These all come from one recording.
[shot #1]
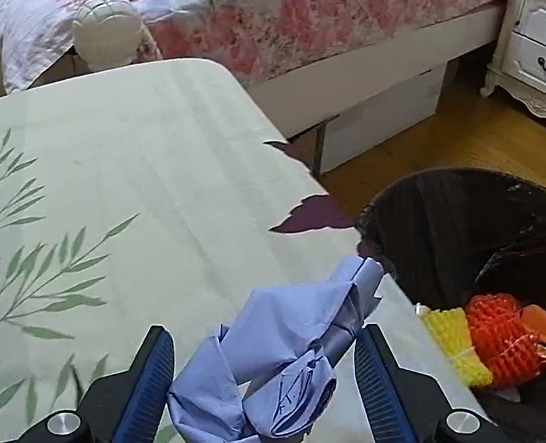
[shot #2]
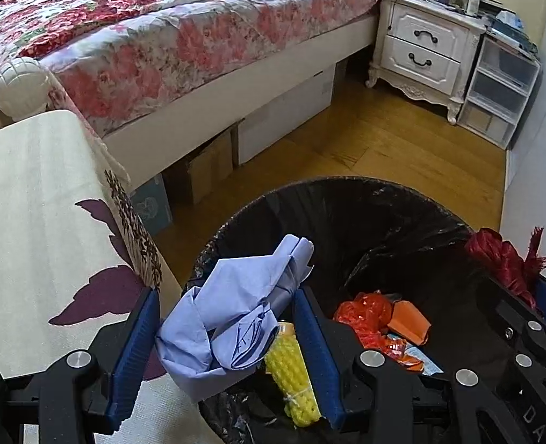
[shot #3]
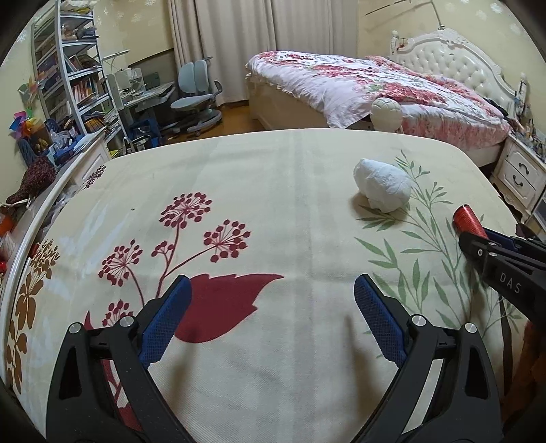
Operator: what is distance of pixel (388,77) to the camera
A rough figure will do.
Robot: ~758 mm.
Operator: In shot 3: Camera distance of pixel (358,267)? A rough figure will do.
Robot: ~141 mm.
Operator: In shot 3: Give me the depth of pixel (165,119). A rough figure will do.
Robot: ~2217 mm.
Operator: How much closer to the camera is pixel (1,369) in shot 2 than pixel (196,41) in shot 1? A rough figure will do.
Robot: 554 mm.
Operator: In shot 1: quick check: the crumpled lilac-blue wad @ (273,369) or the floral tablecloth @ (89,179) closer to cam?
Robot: The crumpled lilac-blue wad.
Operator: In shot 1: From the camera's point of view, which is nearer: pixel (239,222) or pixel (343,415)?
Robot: Pixel (343,415).
